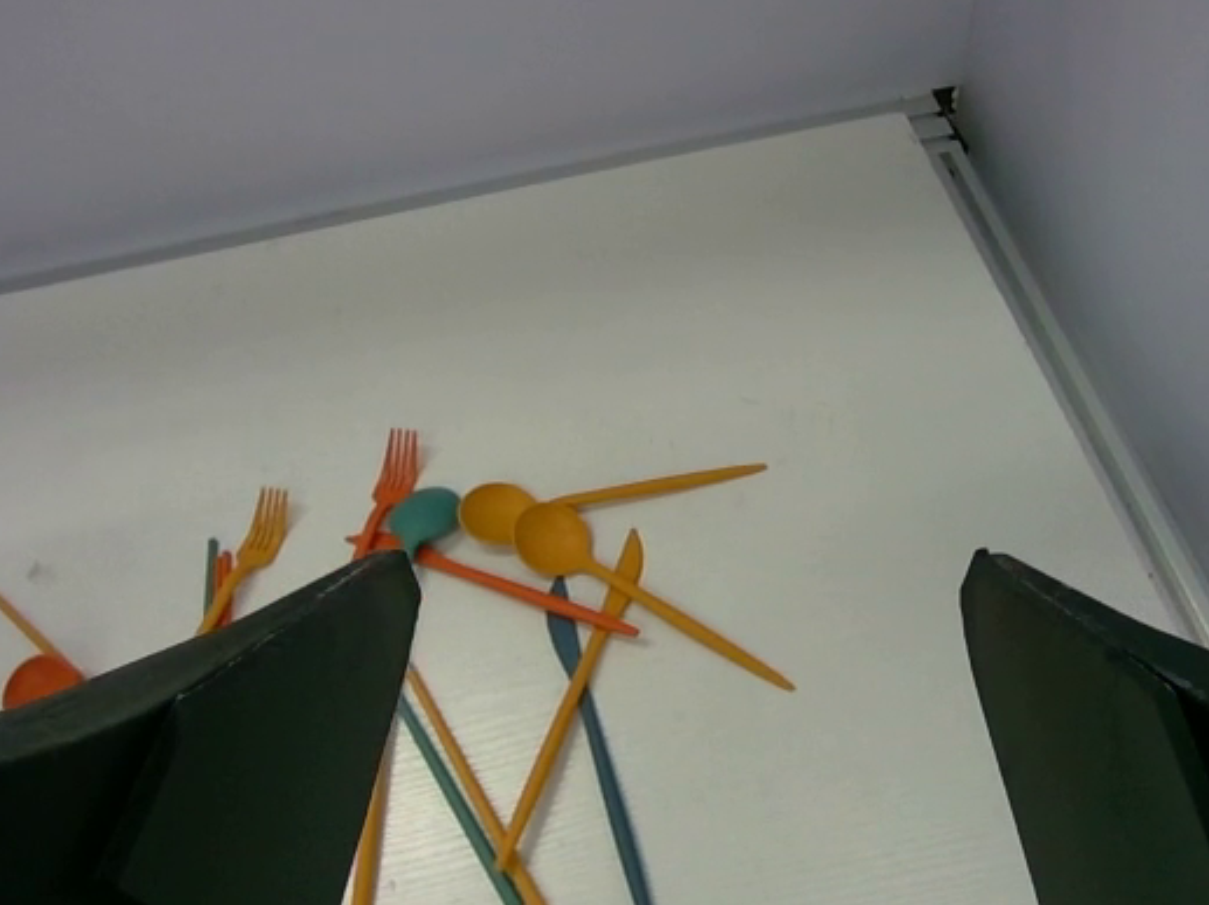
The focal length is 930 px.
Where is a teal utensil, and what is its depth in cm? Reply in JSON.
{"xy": [422, 517], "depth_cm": 52.5}
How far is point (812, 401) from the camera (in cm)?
55.4
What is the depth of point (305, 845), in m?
0.109
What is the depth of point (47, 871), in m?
0.066
